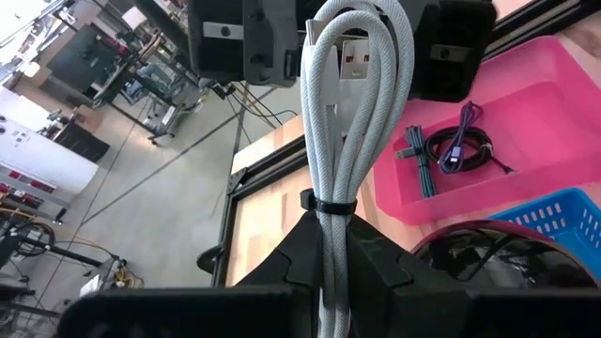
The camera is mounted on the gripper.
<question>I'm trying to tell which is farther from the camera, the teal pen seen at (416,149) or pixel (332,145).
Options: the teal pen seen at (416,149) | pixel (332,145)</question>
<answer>the teal pen seen at (416,149)</answer>
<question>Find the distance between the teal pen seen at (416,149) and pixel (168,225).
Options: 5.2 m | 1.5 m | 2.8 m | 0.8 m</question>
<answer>2.8 m</answer>
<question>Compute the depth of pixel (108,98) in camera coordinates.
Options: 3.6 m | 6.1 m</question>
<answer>3.6 m</answer>
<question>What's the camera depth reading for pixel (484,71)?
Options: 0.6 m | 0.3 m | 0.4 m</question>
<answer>0.4 m</answer>
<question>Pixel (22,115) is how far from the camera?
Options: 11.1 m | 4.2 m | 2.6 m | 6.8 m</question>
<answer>4.2 m</answer>
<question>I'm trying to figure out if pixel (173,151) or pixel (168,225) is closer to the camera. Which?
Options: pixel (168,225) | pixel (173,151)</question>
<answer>pixel (168,225)</answer>
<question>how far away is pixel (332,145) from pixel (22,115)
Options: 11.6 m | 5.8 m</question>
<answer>5.8 m</answer>
